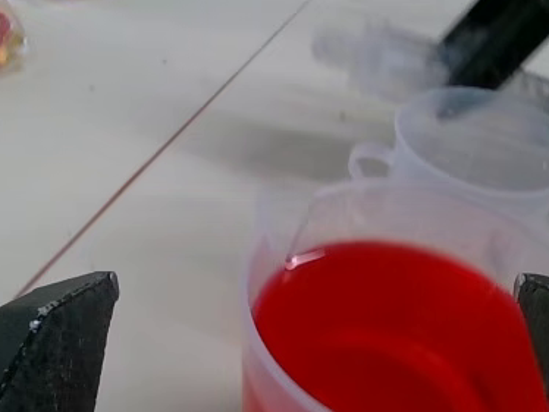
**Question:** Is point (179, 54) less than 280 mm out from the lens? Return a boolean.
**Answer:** False

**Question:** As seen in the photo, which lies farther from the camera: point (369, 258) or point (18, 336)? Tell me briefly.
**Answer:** I'd go with point (369, 258).

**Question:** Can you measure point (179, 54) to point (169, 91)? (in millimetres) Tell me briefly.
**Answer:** They're about 55 mm apart.

